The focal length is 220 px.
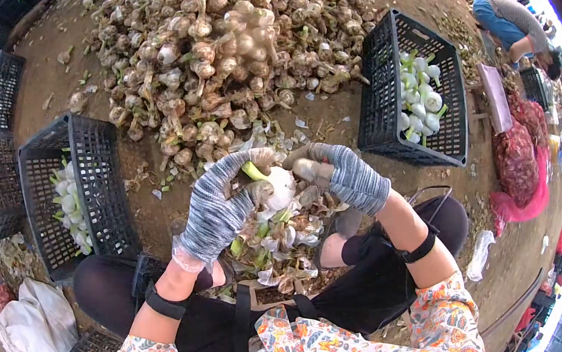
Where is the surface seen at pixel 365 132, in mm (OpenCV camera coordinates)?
(263, -137, 649)

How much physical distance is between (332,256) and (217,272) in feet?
1.063

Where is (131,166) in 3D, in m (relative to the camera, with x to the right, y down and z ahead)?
(-0.472, -0.039, 0.592)

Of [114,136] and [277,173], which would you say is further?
[114,136]

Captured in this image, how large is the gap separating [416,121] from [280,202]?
60.2cm

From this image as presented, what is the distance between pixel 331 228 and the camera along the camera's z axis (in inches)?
25.26

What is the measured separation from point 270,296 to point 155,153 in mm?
575

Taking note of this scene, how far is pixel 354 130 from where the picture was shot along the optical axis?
69.4 cm

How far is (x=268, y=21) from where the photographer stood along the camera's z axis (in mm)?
434

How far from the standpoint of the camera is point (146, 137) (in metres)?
0.595

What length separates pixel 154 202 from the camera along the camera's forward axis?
1.986 feet

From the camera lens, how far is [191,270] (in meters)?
0.220

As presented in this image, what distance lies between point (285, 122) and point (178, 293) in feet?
1.787

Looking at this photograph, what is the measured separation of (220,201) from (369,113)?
0.581 meters

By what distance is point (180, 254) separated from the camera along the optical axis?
0.220m

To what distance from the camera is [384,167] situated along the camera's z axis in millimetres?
703

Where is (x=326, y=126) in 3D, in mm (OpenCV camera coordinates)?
(142, -154, 674)

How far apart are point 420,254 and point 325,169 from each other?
19.0 centimetres

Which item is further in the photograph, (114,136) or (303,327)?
(114,136)

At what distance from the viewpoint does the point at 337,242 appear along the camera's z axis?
0.585m
